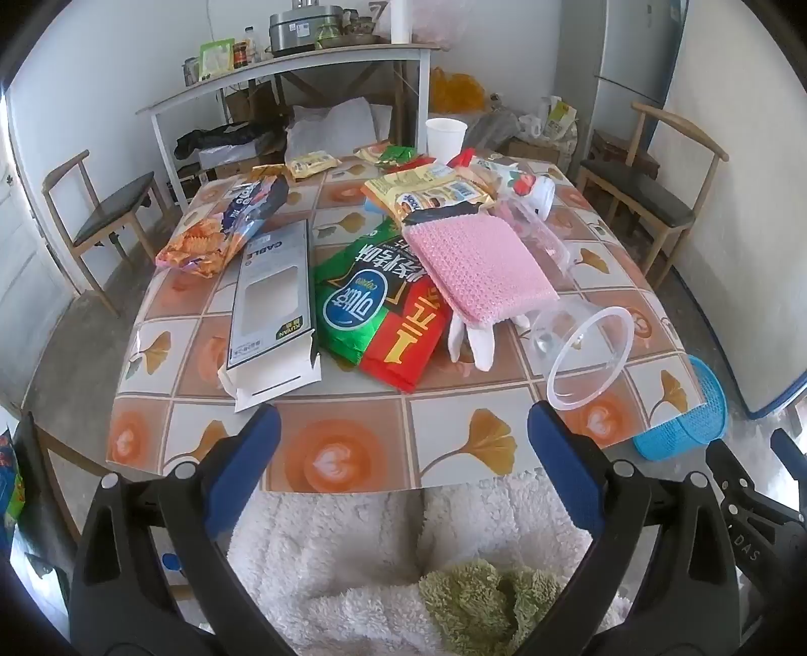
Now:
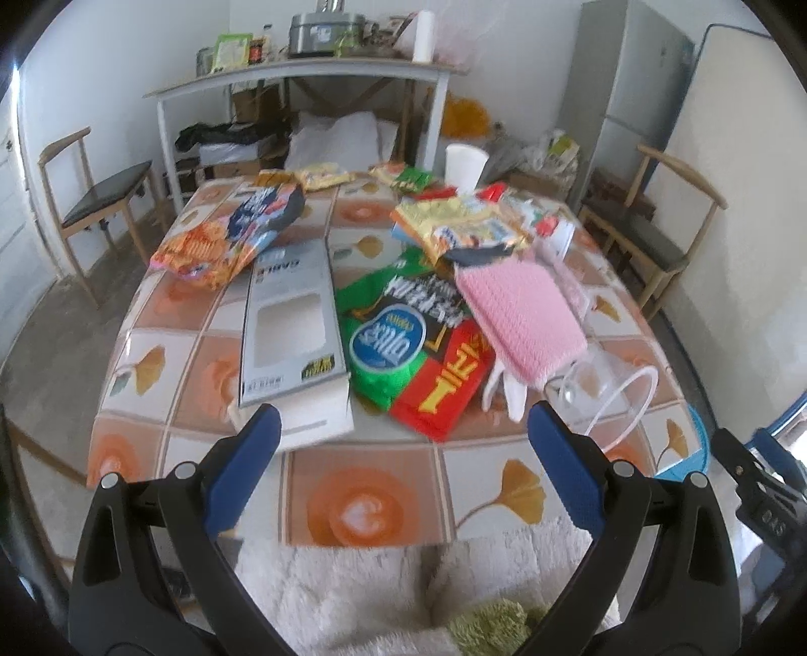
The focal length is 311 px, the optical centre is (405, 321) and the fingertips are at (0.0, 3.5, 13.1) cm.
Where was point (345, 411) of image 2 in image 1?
[311, 364]
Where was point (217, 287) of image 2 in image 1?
[212, 274]
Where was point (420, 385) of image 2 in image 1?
[384, 338]
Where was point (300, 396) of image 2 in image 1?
[274, 355]
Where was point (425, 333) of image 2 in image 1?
[387, 290]
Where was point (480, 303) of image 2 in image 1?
[426, 255]
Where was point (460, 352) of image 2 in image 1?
[418, 304]
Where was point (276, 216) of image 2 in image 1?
[260, 205]
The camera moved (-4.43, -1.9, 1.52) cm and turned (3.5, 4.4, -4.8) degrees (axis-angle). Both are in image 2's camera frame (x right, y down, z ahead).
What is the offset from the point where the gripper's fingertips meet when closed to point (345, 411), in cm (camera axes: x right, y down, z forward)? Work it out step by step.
Same point in image 1: (311, 364)
Lens distortion: small
Corrected for the turn = (311, 364) rotated by (-3.5, -4.4, 4.8) degrees = (279, 376)
Parallax in x = 279 - 345 = -66 px
Pixels from centre = 279 - 405 = -126 px
Depth = (focal length * move right - pixels from centre * move ahead) / parallax = (311 * (-4.43) - (-126) * 1.52) / (-66) = (-1377.73 - (-191.52)) / (-66) = -1186.21 / (-66) = 18.0 cm
Right of the camera ~ -3.6 cm
Down from the camera ~ 5.5 cm
Offset = (right, down, depth) - fingertips = (-3.6, 5.5, 18.0) - (0.0, 3.5, 13.1) = (-3.6, 2.0, 4.9) cm
Between the fingers? no
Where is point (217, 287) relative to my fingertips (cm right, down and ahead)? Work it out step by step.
Same point in image 1: (212, 274)
Lens distortion: too large to triangulate
Estimated depth ~ 26.0 cm
Right of the camera ~ -18.3 cm
Down from the camera ~ -3.3 cm
Offset = (right, down, depth) - fingertips = (-18.3, -3.3, 26.0) - (0.0, 3.5, 13.1) = (-18.3, -6.8, 12.9) cm
Between the fingers? no
